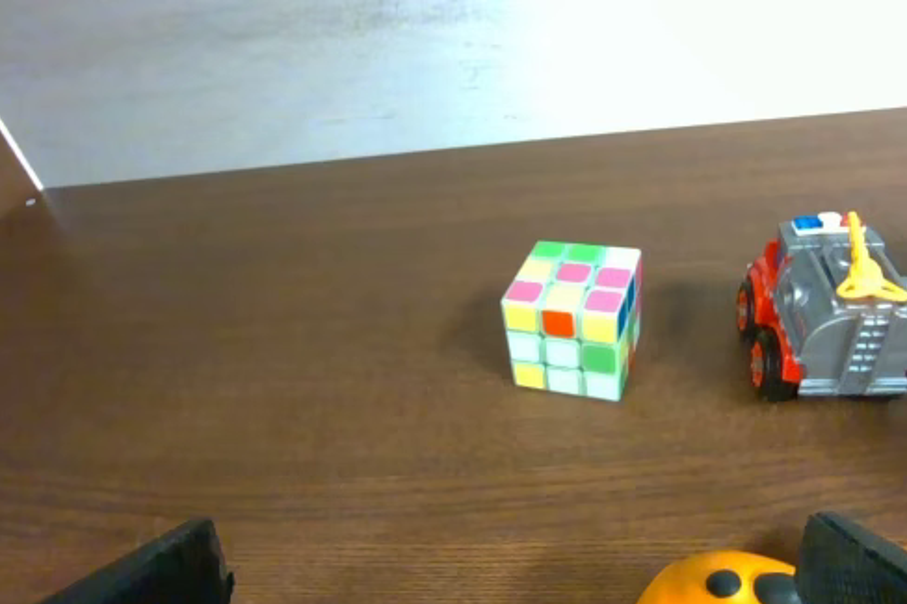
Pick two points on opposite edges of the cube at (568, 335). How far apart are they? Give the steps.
True size ~ 7.6 cm
Endpoints: (563, 392), (578, 244)
Size in pixels = sqrt((578 - 563)**2 + (392 - 244)**2) = 149 px
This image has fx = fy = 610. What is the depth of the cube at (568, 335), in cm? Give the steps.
Depth = focal length * true size / size in pixels = 610 * 7.6 / 149 = 31.1 cm
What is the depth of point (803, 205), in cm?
43.2
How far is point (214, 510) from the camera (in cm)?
28.2
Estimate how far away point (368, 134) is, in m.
0.59
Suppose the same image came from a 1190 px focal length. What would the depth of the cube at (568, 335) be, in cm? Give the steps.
Depth = focal length * true size / size in pixels = 1190 * 7.6 / 149 = 60.7 cm
